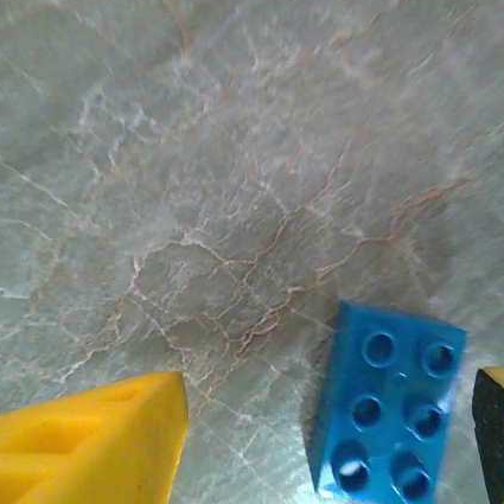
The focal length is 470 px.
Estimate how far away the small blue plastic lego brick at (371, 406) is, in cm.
12.2
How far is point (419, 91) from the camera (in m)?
0.143
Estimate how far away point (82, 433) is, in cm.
7.1
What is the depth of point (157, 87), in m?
0.133
